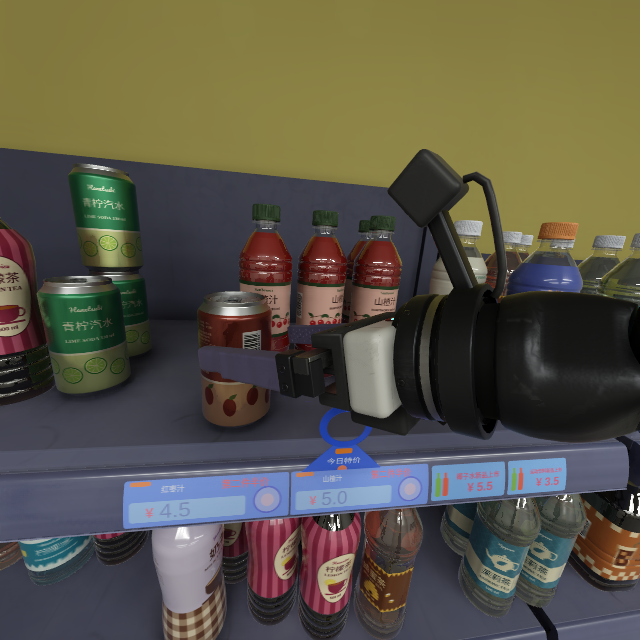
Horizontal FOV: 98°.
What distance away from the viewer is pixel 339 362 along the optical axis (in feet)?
0.431

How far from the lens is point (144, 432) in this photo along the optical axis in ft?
0.811

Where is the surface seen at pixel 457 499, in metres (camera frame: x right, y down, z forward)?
(0.123, 0.160, 0.245)

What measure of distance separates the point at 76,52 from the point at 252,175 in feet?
1.185

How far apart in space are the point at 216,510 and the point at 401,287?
0.555 metres

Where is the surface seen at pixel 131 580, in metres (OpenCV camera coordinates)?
(-0.256, 0.354, 0.373)

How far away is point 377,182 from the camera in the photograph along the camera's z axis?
618 mm

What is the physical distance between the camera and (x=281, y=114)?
0.557 metres

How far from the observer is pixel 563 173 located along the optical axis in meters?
0.673

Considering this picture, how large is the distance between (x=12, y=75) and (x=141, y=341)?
21.83 inches

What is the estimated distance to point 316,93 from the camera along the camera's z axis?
1.822 feet

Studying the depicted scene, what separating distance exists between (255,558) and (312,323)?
0.908 feet

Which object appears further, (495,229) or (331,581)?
(331,581)

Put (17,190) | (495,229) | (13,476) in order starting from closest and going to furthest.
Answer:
1. (495,229)
2. (13,476)
3. (17,190)

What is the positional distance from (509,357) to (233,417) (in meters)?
0.224

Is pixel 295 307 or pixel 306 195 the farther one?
pixel 295 307

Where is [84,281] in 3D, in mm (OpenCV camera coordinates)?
(-245, -40, 286)

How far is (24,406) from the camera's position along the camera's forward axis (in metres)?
0.272

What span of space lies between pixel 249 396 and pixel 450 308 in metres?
0.196

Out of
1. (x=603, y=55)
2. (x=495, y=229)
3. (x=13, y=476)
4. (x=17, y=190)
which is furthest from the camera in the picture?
(x=603, y=55)

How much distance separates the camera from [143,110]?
1.718ft

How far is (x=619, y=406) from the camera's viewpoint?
81mm

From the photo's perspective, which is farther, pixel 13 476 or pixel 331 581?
pixel 331 581
